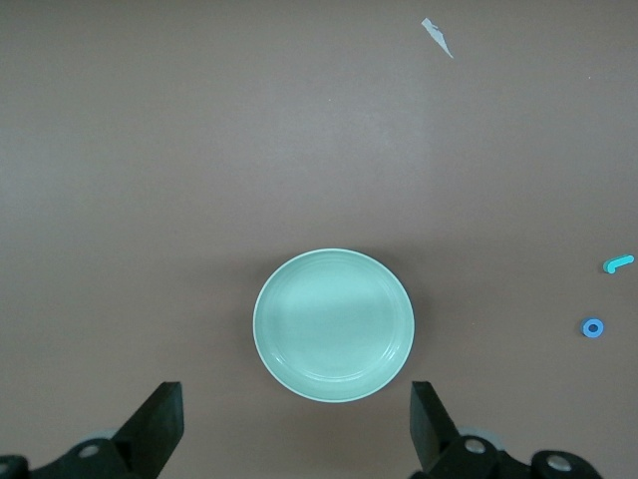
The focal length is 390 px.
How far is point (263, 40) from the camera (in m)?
0.46
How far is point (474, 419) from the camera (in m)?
0.51
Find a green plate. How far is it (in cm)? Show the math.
Location: (333, 321)
Edge pixels: (253, 325), (413, 325)
Apparent size = 413 - 253 = 160 px
Actual size ≈ 19.5 cm
Depth = focal length · actual size / apparent size = 390 · 19.5 / 160 = 47.5 cm
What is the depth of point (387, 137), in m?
0.46
